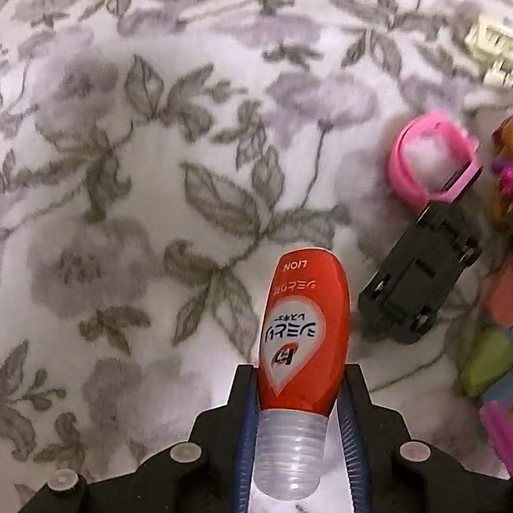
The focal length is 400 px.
required jaw opening for the orange glue stick	24 mm
range the orange glue stick at (304, 339) to the floral cloth at (41, 209)	176 mm
